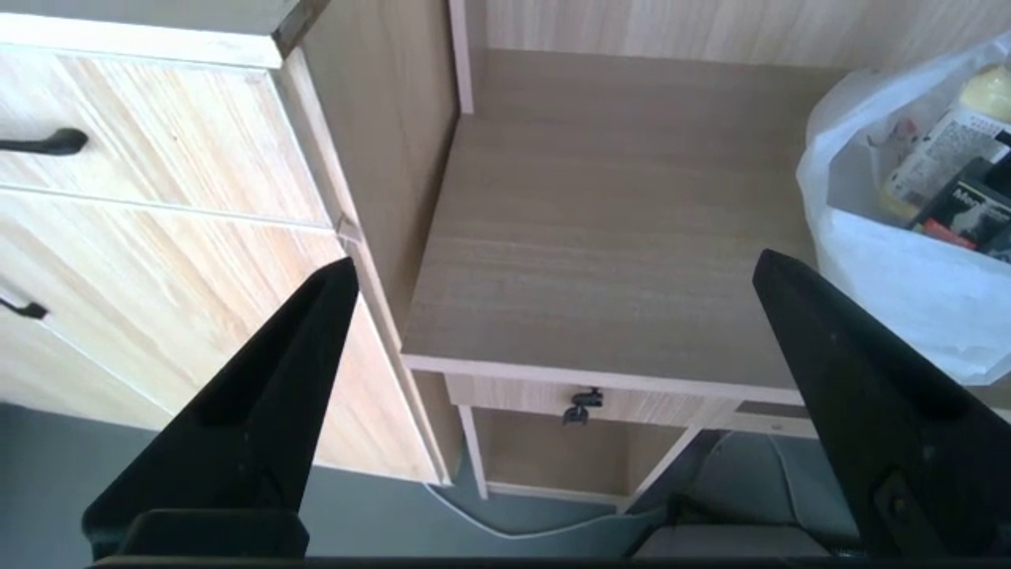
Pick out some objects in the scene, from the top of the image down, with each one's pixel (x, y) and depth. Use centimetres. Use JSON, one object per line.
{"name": "yellowish plastic bottle", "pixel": [967, 131], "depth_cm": 46.5}
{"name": "light wooden cabinet", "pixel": [171, 176], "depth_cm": 36.1}
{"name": "light wooden cabinet", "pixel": [618, 176], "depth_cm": 57.6}
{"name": "black product package", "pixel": [967, 212], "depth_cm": 45.6}
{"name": "white plastic bag", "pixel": [948, 302], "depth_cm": 39.7}

